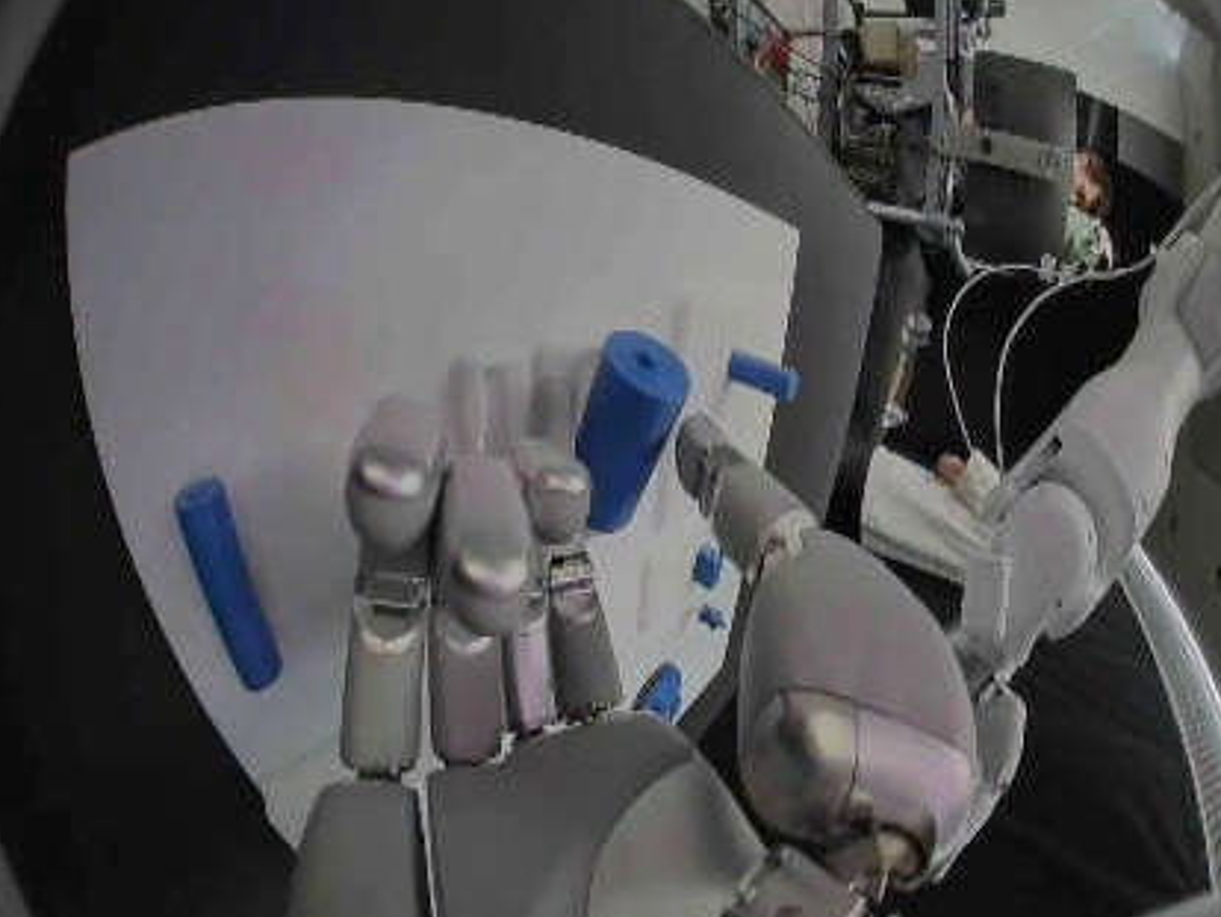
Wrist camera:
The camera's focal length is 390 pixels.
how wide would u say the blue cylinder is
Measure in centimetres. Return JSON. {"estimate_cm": 3.0}
